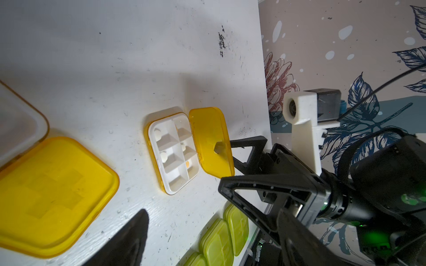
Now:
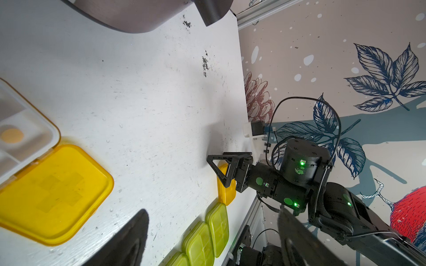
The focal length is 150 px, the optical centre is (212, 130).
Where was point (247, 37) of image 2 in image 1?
[268, 11]
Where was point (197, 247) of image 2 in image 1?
[216, 247]
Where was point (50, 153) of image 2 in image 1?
[36, 147]
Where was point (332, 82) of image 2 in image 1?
[376, 58]
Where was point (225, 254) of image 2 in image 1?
[244, 251]
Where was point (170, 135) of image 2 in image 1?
[184, 124]
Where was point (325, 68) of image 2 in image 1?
[367, 41]
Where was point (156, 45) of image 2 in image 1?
[165, 17]
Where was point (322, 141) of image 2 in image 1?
[358, 130]
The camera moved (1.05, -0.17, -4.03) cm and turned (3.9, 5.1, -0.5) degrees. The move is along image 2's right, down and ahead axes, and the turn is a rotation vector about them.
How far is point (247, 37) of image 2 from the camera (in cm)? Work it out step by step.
Same point in image 1: (268, 11)
Lens distortion: small, but non-square pixels can throw off triangulation
Depth by eye ≈ 65.2 cm
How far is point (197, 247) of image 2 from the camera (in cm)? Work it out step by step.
Same point in image 1: (216, 247)
Lens distortion: small, but non-square pixels can throw off triangulation
Depth by eye ≈ 28.5 cm
